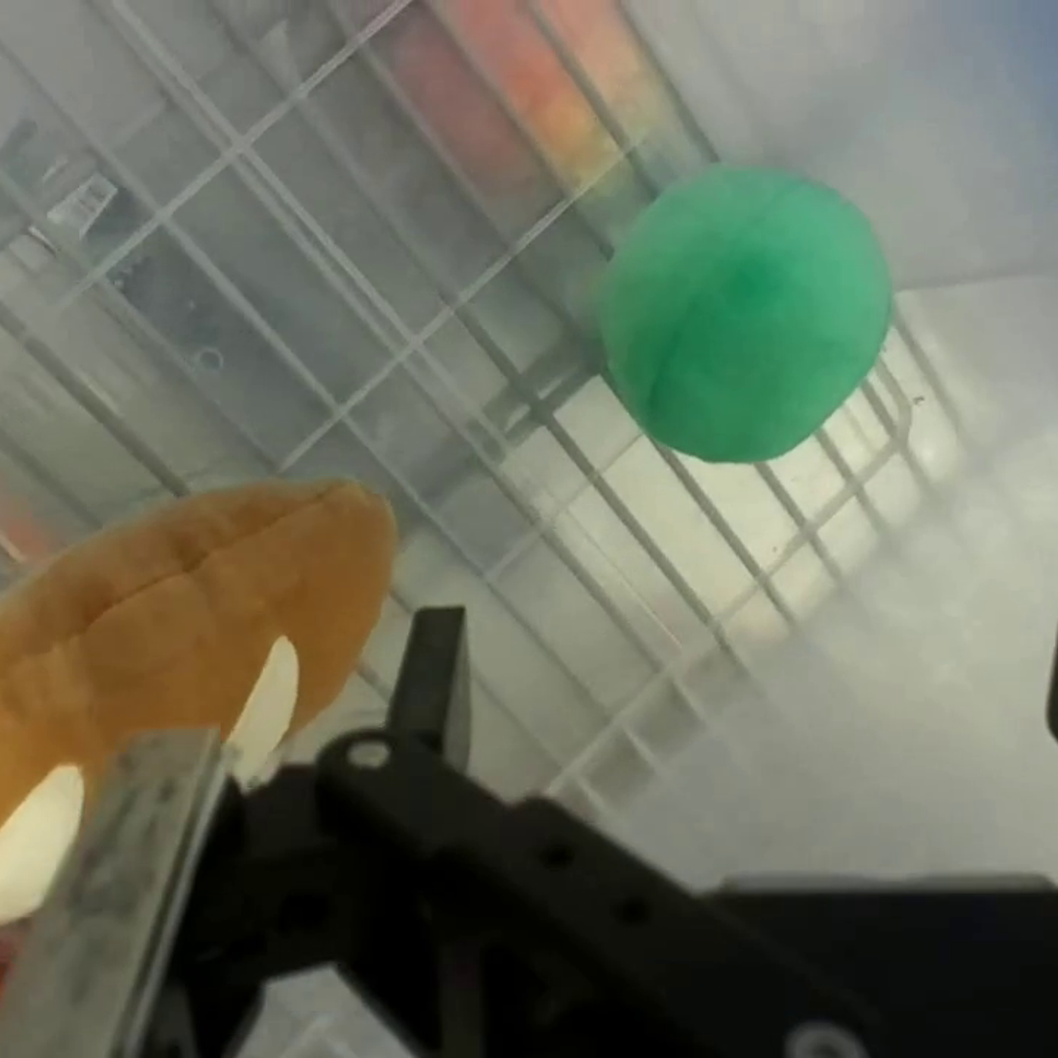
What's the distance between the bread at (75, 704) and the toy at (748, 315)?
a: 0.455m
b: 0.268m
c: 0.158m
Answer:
c: 0.158m
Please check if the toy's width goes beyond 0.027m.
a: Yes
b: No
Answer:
a: Yes
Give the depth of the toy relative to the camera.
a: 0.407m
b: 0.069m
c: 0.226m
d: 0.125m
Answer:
c: 0.226m
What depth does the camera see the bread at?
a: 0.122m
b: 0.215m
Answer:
b: 0.215m
